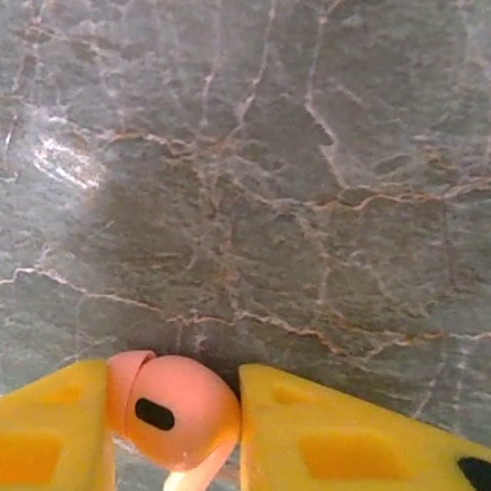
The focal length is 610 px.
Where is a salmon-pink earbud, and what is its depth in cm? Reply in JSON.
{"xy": [170, 406], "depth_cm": 8.3}
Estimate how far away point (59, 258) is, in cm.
9.2
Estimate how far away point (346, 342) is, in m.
0.086
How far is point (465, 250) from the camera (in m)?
0.077
